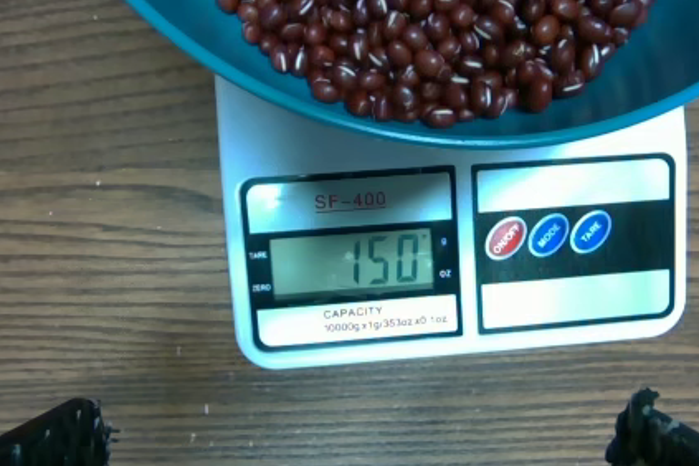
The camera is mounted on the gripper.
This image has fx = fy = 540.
> Please, the length of the display at (372, 263)? Reply in plain English.
My estimate is 2.1 inches.
> Tell me the width of the display at (372, 263) in the real world. Reply in plain English.
Close to 0.7 inches.
> how far away is the white scale at (417, 250) from the display at (372, 263)
Reply in plain English.
My estimate is 0.6 inches.
